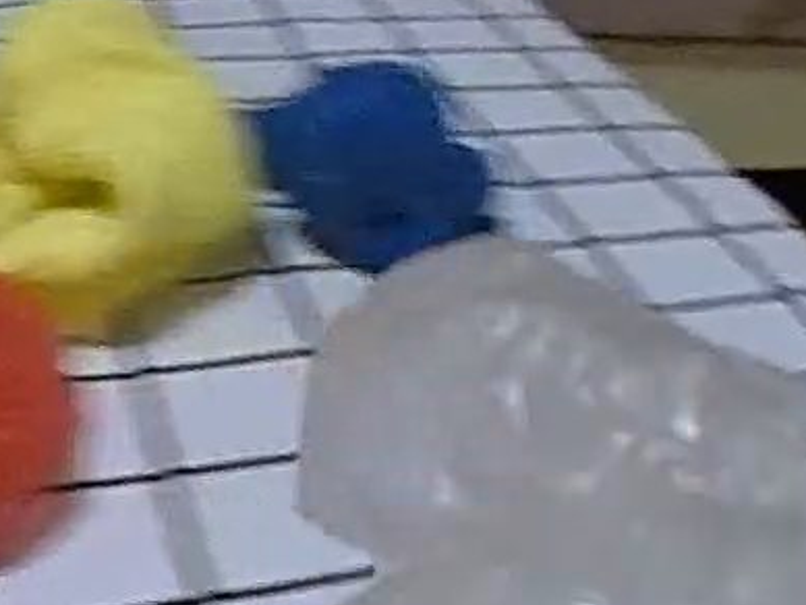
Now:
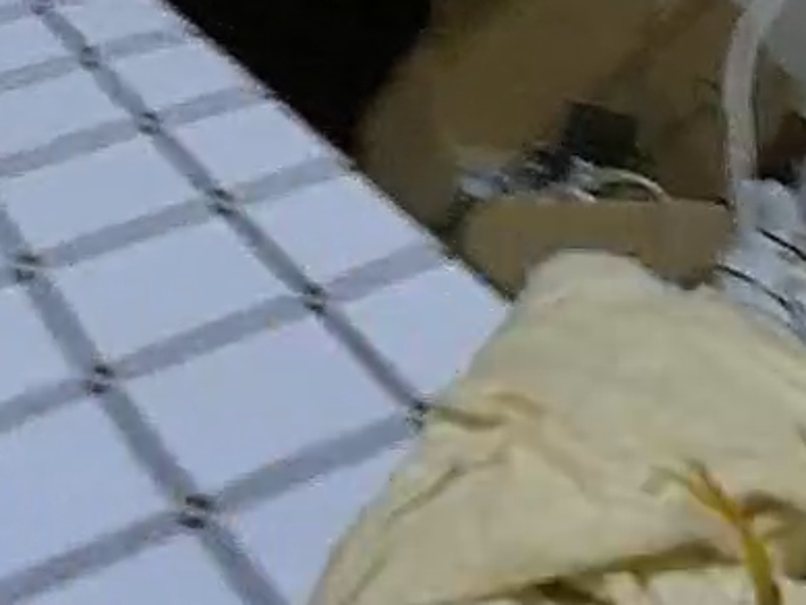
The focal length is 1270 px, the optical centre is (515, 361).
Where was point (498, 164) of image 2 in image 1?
out of view
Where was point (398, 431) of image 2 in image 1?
out of view
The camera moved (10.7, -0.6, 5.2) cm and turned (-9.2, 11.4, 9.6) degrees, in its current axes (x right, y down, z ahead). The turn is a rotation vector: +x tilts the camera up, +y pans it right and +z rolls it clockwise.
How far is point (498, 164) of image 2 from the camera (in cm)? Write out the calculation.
In image 1: out of view, so can't triangulate
Estimated depth ≈ 103.7 cm
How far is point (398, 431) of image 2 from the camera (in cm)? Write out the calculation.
In image 1: out of view, so can't triangulate
Estimated depth ≈ 22.1 cm
